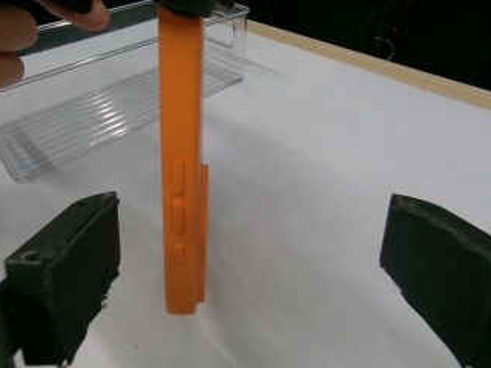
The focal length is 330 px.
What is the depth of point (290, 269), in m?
0.194
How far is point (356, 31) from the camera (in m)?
1.221
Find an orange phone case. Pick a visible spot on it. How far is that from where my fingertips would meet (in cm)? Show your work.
Where the fingertips would meet: at (244, 203), depth: about 11.2 cm
Orange phone case: at (184, 172), depth: about 10.4 cm
Ahead = object depth - fingertip depth = 10.4 - 11.2 = -0.8 cm
Right of the fingertips: about -1.9 cm
Down from the fingertips: about -1.0 cm
Total distance = sqrt(ahead^2 + right^2 + down^2) = sqrt((-0.8)^2 + (-1.9)^2 + (-1.0)^2) = 2.3 cm
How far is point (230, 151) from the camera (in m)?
0.277
